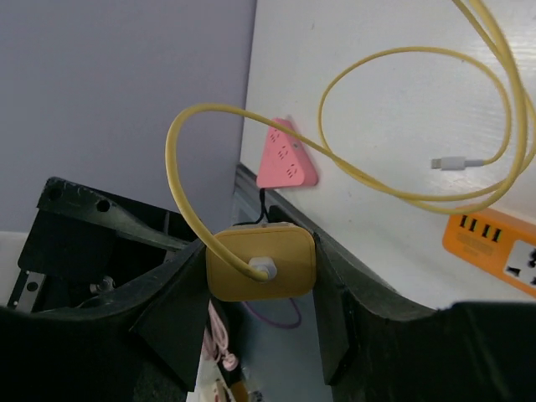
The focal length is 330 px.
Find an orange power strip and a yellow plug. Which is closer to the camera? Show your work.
Orange power strip: at (494, 240), depth ~ 29.3 cm
Yellow plug: at (283, 246), depth ~ 12.8 cm
Compare the depths: 12.8 < 29.3
Closer to the camera: yellow plug
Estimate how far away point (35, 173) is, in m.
0.627
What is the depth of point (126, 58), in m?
0.621
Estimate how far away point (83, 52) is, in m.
0.585
